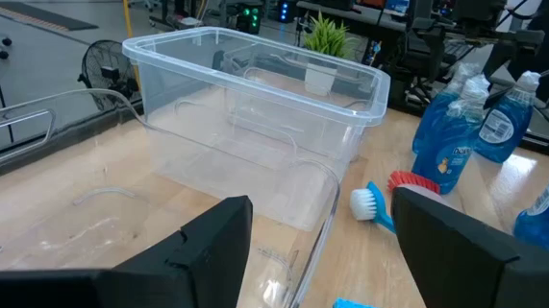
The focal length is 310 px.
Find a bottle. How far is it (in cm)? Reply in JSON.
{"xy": [507, 119], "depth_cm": 55.7}
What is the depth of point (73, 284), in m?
0.035
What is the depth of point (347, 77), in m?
0.408
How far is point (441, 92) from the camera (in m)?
0.431
